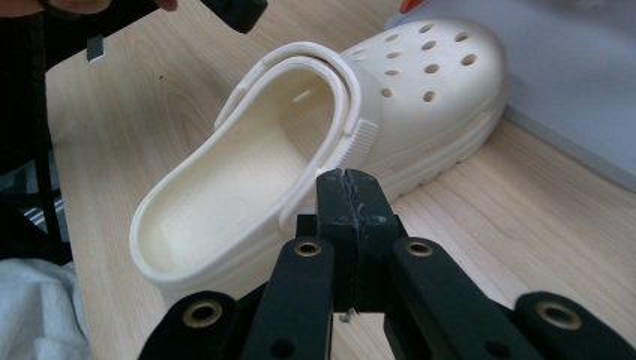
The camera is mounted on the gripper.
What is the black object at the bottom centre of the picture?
A robot-style gripper
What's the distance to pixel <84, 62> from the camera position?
39.4 cm
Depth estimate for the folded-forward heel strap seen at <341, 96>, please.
14.4 cm
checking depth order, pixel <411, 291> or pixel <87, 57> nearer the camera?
Pixel <411, 291>
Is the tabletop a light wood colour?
Yes, the tabletop has a light wood-grain look.
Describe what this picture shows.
A black gripper reaches toward a cream-white clog with holes in its top, which rests on a light wood-grain table.
